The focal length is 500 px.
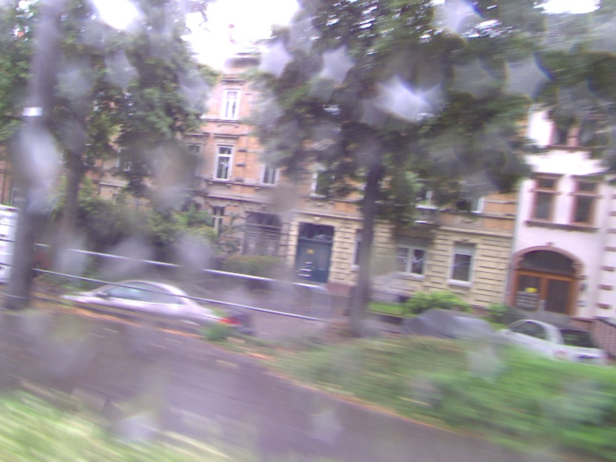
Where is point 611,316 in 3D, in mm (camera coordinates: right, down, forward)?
(13897, 3854, 25265)

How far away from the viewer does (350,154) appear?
17865mm

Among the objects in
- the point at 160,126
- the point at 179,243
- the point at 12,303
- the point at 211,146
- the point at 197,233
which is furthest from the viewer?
the point at 211,146

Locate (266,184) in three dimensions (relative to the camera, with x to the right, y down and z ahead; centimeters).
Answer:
(-254, -264, 3003)

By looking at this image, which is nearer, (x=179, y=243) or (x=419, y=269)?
(x=179, y=243)

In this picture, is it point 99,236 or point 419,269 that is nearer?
point 99,236

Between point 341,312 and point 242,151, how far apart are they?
12.8m

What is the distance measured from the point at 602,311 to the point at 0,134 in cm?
2623

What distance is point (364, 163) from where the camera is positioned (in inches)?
591

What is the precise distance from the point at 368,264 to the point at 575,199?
51.2ft

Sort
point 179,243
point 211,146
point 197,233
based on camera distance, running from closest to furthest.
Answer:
point 179,243 → point 197,233 → point 211,146

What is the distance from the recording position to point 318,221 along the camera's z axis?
2898 cm

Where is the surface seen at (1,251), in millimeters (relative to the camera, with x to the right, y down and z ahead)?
(-7502, 474, 11526)

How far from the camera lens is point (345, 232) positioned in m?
28.7

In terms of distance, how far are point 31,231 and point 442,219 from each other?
23.5 meters

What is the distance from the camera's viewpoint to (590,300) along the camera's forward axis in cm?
2586

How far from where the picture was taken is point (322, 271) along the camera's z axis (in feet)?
95.4

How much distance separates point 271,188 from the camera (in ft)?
98.0

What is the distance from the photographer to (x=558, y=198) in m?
26.4

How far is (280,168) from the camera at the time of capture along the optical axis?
1392 centimetres

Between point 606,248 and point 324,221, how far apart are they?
1348 centimetres

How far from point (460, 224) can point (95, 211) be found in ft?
62.2
